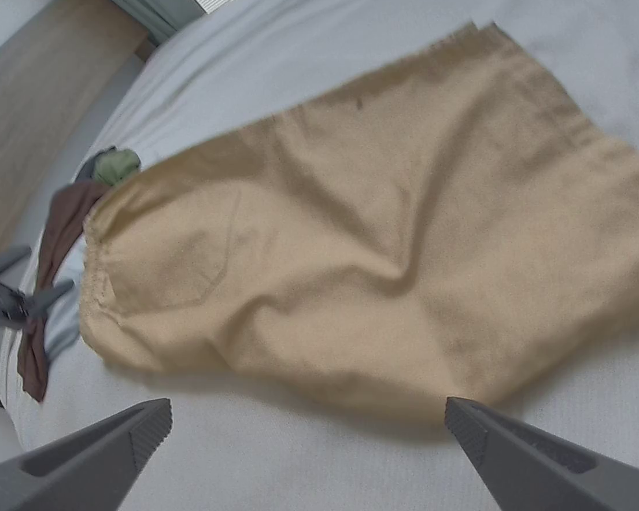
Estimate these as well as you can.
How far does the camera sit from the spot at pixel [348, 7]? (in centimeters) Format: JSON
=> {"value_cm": 35.7}
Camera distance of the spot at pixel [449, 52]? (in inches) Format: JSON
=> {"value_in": 8.0}
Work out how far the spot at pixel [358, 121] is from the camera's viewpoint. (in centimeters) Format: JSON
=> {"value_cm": 23.0}
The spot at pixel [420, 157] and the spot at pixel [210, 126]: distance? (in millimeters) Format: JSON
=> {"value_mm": 310}
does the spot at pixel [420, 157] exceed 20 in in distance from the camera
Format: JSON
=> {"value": false}
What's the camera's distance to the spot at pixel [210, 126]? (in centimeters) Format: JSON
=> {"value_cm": 38.1}
